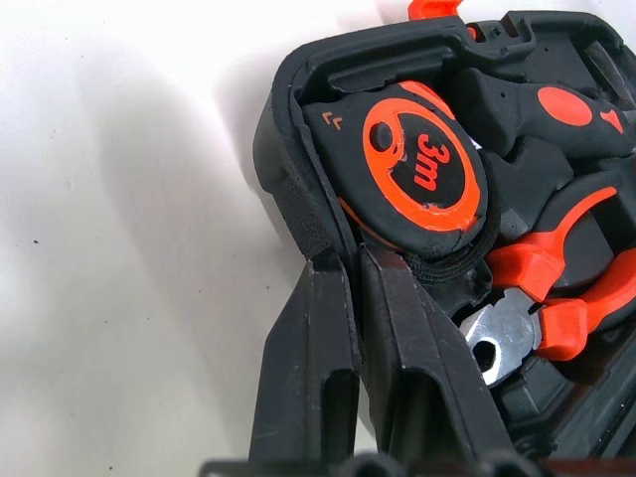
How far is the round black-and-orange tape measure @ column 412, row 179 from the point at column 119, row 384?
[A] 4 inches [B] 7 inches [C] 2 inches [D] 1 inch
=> A
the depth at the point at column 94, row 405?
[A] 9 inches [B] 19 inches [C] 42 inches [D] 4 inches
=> D
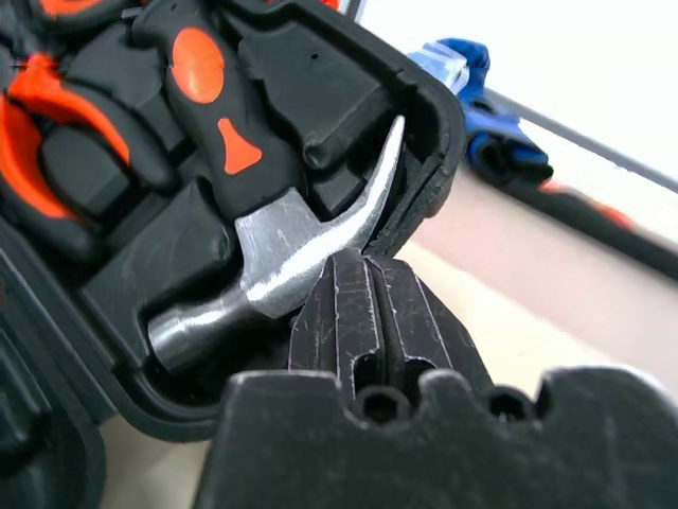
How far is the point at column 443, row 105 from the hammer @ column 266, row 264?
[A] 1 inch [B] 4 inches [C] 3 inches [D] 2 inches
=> C
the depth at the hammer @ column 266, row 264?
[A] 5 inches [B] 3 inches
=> A
